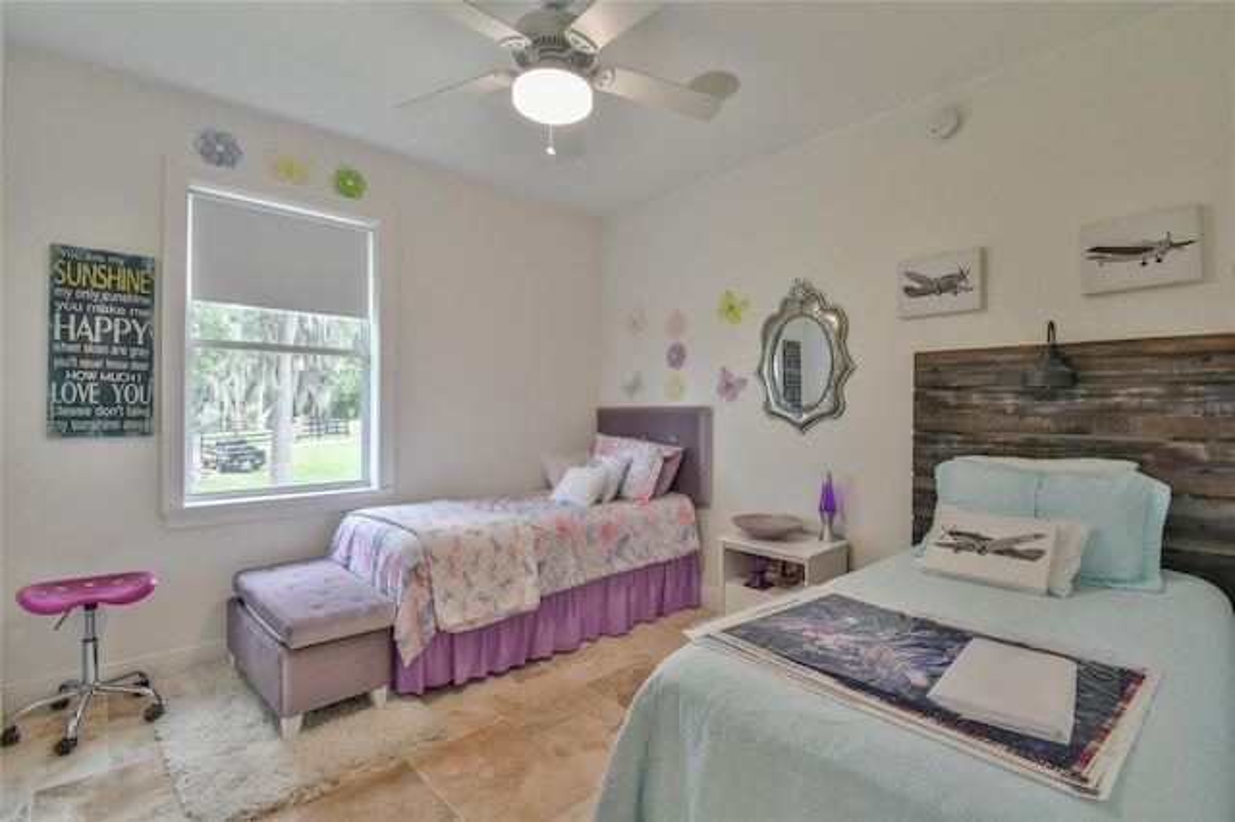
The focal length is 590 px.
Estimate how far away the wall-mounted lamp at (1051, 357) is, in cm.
233.2
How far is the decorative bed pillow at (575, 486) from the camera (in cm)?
358.2
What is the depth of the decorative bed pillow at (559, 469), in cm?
414.5
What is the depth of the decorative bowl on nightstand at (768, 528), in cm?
315.6
